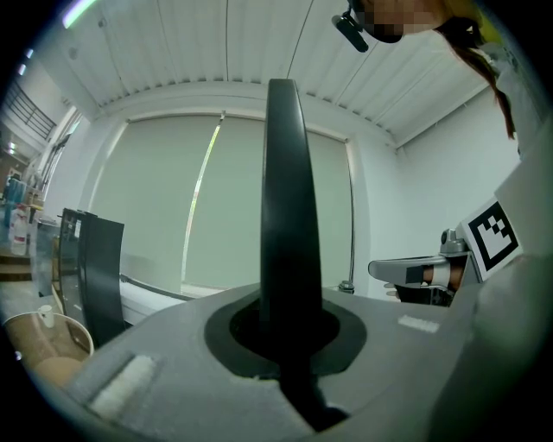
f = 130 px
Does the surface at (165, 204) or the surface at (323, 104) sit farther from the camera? The surface at (323, 104).
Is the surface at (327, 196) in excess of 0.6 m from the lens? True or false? True.
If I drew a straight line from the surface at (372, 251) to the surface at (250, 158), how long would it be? About 1.64 m.
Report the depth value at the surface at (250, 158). About 1.32 m.
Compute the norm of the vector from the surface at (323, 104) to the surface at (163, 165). About 2.05 m.
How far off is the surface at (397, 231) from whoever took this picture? About 1.32 m.
